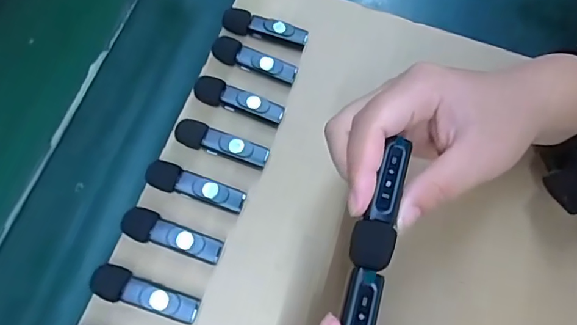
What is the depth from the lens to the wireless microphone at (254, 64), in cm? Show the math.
Edges: (212, 45), (297, 73)
Physical span parallel to the image plane ≈ 6.6 cm
Span in the image = sqrt((297 - 212)^2 + (73 - 45)^2) = 89 px
Focal length ≈ 470 px
Distance from the camera = focal length * physical span / span in the image = 470 * 6.6 / 89 = 34.9 cm
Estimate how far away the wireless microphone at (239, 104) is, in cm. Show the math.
Edges: (195, 83), (282, 119)
Physical span parallel to the image plane ≈ 6.7 cm
Span in the image = sqrt((282 - 195)^2 + (119 - 83)^2) = 94 px
Distance from the camera = focal length * physical span / span in the image = 470 * 6.7 / 94 = 33.5 cm
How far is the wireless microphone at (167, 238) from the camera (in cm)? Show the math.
Edges: (122, 219), (221, 251)
Physical span parallel to the image plane ≈ 6.6 cm
Span in the image = sqrt((221 - 122)^2 + (251 - 219)^2) = 104 px
Distance from the camera = focal length * physical span / span in the image = 470 * 6.6 / 104 = 29.8 cm
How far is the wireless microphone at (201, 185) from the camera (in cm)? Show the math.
Edges: (147, 170), (243, 204)
Physical span parallel to the image plane ≈ 6.8 cm
Span in the image = sqrt((243 - 147)^2 + (204 - 170)^2) = 102 px
Distance from the camera = focal length * physical span / span in the image = 470 * 6.8 / 102 = 31.3 cm
